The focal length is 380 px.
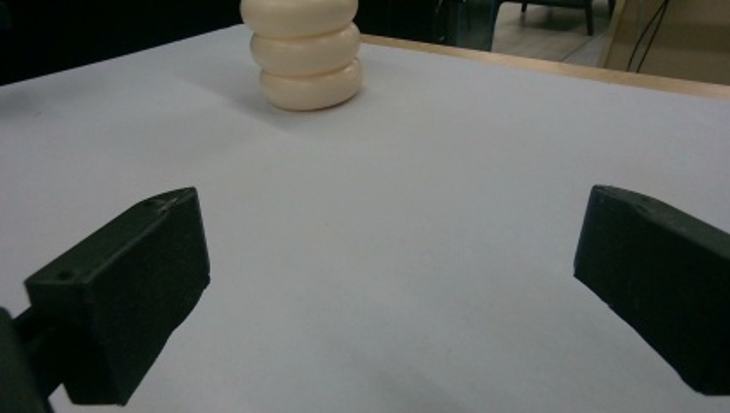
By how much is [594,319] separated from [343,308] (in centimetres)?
10.8

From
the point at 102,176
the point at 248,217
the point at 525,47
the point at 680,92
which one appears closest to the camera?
the point at 248,217

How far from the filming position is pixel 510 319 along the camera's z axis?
0.527ft

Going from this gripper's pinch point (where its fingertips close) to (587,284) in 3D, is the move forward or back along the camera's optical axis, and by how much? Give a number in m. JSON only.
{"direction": "back", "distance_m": 0.025}

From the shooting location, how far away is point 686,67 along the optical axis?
46.82 inches

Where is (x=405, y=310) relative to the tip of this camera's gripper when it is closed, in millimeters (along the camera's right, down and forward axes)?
(10, 41, 57)

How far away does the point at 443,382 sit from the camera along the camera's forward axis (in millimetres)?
141

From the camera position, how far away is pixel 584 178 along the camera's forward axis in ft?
0.774

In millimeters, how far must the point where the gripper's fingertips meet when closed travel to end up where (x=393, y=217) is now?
109

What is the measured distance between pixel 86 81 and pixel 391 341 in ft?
1.750

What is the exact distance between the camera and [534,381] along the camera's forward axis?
13.9 centimetres

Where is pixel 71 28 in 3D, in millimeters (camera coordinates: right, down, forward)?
(-487, -296, 618)

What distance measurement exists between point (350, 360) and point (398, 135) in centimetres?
19.6

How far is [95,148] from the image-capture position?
32.4 centimetres

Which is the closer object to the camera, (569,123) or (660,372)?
(660,372)

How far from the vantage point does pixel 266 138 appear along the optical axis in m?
0.314

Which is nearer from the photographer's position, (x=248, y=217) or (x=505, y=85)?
(x=248, y=217)

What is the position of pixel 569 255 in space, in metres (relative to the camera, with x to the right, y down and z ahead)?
(0.102, 0.025, 0.186)

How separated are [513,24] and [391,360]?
12.235ft

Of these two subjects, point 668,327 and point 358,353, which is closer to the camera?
point 668,327

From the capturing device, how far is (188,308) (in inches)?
3.19

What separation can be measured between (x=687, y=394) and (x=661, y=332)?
94 millimetres

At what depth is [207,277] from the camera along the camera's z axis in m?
0.089

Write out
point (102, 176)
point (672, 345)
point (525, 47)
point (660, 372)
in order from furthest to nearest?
1. point (525, 47)
2. point (102, 176)
3. point (660, 372)
4. point (672, 345)

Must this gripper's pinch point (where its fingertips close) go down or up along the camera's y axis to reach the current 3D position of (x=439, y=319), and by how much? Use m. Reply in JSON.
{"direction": "down", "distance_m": 0.043}

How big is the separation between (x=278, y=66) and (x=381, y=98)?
0.332ft

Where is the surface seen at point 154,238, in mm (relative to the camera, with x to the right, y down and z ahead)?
(-39, 6, 69)
